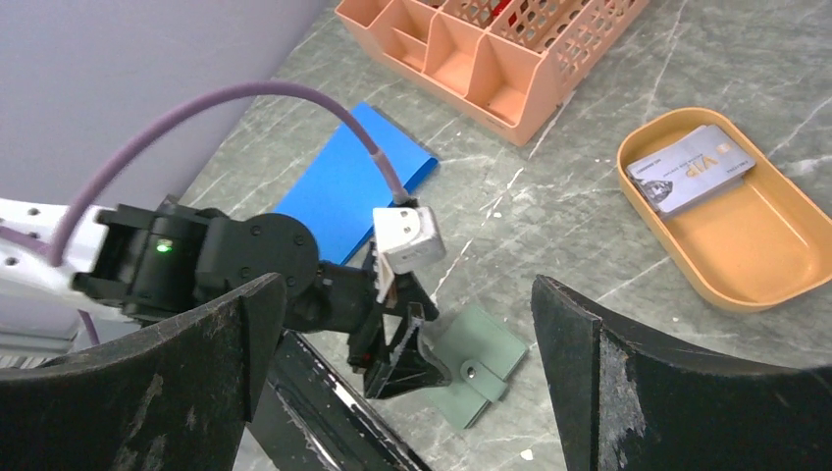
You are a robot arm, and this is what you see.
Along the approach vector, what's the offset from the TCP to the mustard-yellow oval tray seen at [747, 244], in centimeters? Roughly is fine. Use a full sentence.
The mustard-yellow oval tray seen at [747, 244] lies ahead of the gripper tips, along the gripper axis, by 15 cm.
